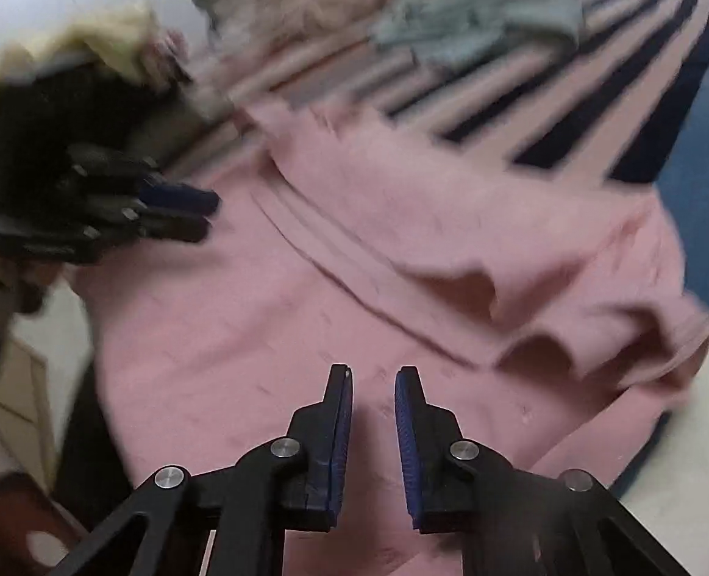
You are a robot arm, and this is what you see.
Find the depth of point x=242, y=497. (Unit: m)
0.063 metres
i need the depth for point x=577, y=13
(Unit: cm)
29.9 centimetres
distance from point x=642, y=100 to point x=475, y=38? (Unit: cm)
19.6 centimetres
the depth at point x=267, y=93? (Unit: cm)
43.2 centimetres
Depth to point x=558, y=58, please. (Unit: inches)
11.6 inches
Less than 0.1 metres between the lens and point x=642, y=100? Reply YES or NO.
NO
